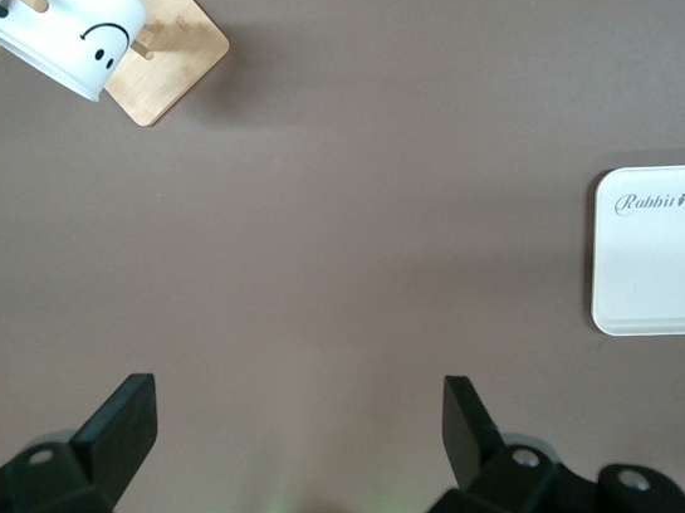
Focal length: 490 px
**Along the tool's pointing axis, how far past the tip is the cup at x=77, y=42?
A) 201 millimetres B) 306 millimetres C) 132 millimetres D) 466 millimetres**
A

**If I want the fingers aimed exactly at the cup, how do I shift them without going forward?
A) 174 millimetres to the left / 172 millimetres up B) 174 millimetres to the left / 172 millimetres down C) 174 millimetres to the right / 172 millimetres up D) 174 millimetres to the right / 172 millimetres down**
A

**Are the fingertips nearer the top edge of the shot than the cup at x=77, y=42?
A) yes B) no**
B

